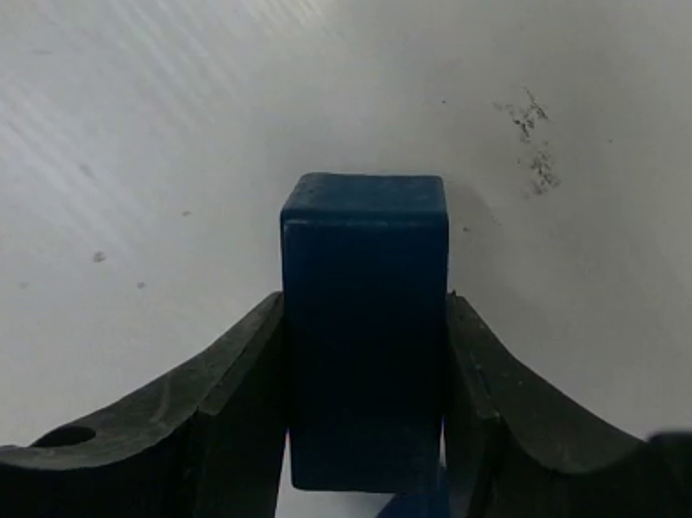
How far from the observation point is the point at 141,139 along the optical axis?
16.6 centimetres

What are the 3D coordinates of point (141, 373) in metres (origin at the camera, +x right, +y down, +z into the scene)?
(-0.054, 0.030, 0.190)

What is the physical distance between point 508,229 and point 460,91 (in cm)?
3.6

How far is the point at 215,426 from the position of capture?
0.09 m

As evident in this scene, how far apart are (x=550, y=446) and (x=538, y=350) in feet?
0.38

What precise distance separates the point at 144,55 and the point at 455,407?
106 millimetres

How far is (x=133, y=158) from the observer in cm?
16.8

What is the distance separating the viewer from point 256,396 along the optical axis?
10.8cm

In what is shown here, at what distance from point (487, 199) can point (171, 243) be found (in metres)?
0.08

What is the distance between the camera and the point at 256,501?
11.0 cm

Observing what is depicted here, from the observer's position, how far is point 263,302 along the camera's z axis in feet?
0.45

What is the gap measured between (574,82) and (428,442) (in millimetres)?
86

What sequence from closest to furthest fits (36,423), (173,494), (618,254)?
(173,494), (618,254), (36,423)

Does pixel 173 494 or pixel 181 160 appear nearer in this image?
pixel 173 494

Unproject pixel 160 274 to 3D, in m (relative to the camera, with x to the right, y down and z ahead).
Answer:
(-0.046, 0.004, 0.179)

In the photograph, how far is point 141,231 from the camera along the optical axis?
6.88 inches

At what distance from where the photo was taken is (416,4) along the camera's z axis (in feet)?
0.49

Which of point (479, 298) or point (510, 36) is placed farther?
point (479, 298)

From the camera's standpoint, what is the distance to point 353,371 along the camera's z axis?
0.13 meters

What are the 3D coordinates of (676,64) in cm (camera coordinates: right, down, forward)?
(7.5, -4.4, 15.1)

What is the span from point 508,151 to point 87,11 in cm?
10.0

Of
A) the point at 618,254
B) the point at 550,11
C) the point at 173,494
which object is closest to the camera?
the point at 173,494

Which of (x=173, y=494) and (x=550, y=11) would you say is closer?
(x=173, y=494)
